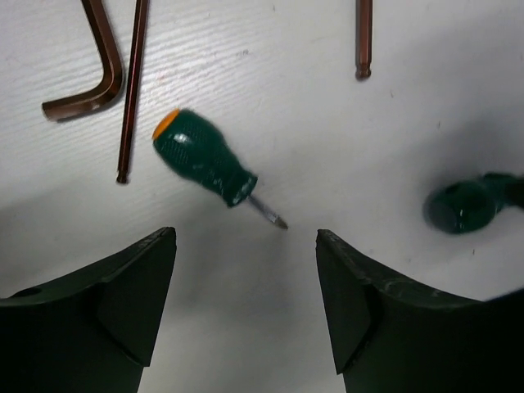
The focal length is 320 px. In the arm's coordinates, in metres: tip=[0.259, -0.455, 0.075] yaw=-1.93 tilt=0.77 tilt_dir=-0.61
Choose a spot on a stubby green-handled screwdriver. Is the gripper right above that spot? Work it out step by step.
Stubby green-handled screwdriver: pixel (190, 143)
Where the gripper would land: (227, 213)
Offset right in the image ≈ -0.022 m
Offset up in the image ≈ 0.043 m
Image right, in the arm's axes = (cos(yaw), sin(yaw)) = (cos(-1.93), sin(-1.93)) = (-0.352, -0.936)
Image up, in the arm's axes = (-sin(yaw), cos(yaw)) = (0.936, -0.352)
Move = offset right · image right + offset up · image up = -0.022 · (-0.352, -0.936) + 0.043 · (0.936, -0.352) = (0.048, 0.005) m
Goal = tip + move = (0.259, -0.455) + (0.048, 0.005) = (0.307, -0.450) m
Distance to move = √(0.048² + 0.005²) = 0.048 m
Lined up (within 0.02 m)? 0.048 ≥ 0.02, so no
